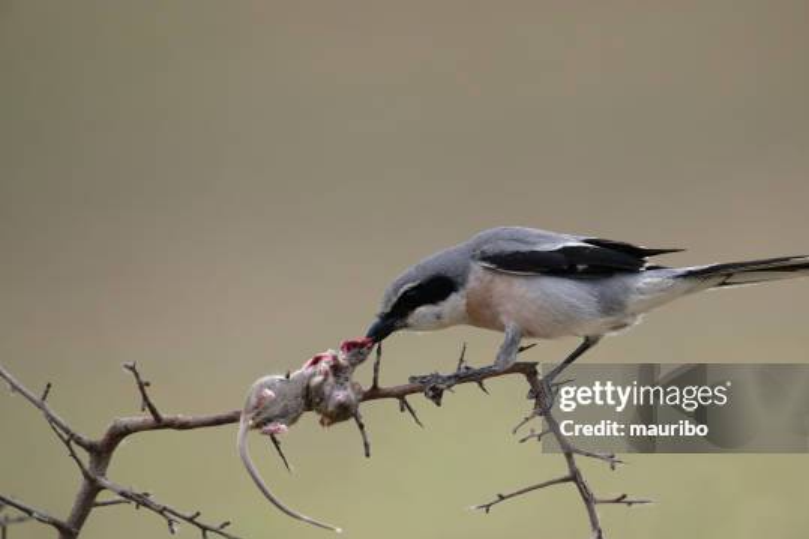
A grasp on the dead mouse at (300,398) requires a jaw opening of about 1.4 inches.
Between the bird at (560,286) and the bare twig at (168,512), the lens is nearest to the bare twig.
